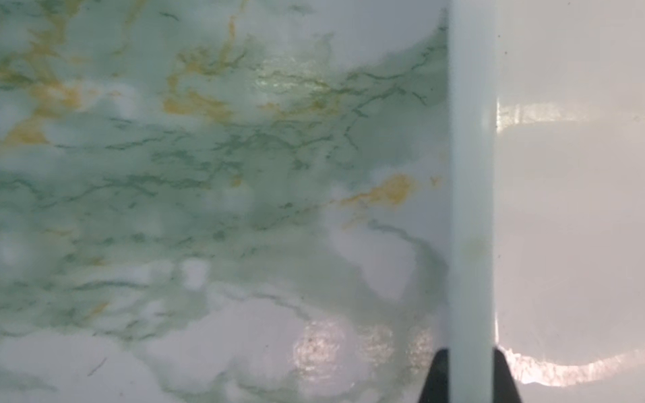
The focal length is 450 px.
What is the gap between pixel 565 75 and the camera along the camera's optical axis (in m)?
0.106

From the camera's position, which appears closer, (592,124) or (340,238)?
(592,124)

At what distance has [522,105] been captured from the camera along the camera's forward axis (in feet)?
0.364

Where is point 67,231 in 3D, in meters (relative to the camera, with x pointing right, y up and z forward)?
(-0.064, -0.005, 0.151)

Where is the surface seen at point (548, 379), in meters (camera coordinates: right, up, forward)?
(0.067, -0.050, 0.132)

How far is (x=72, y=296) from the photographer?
0.156m

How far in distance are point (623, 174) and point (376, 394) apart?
0.314 feet

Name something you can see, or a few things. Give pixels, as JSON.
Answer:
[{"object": "white tub", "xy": [470, 89]}]

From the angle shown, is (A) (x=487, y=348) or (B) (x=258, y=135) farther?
(B) (x=258, y=135)

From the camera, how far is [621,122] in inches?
4.19

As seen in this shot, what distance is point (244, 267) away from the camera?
5.71 inches

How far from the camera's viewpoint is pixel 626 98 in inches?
4.11

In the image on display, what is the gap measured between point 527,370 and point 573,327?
1.8 centimetres

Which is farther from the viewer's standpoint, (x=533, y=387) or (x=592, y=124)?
(x=533, y=387)

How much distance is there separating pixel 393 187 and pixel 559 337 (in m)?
0.064

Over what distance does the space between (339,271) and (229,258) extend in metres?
0.030

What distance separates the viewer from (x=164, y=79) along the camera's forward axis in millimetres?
134

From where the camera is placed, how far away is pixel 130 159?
142 millimetres
